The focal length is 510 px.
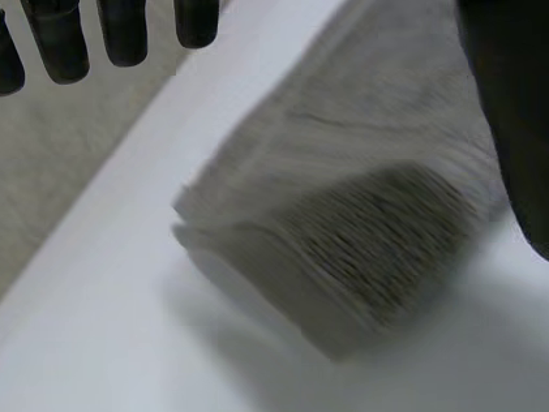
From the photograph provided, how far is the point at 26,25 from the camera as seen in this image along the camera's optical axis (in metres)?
0.545

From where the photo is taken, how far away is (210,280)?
0.284m

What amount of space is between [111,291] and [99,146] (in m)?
0.298

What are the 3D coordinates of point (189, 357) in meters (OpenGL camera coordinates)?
(-0.043, -0.077, -0.254)

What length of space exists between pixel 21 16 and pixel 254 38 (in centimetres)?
26.4

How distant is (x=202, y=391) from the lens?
0.233 metres

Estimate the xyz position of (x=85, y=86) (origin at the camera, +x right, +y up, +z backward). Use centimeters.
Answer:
(-22.5, 14.2, -59.3)

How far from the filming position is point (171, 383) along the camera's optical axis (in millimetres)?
251

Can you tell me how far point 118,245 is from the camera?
409 mm

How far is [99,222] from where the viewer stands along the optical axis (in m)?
0.487

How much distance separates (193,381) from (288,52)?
0.281 metres

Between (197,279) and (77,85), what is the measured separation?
394 mm

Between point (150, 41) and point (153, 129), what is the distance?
14.0cm

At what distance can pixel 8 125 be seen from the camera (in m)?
0.554

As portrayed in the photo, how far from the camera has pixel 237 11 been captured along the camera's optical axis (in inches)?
24.26

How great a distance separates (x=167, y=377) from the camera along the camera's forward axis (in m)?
0.257

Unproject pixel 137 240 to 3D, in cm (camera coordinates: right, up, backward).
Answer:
(-10.7, -2.7, -38.9)
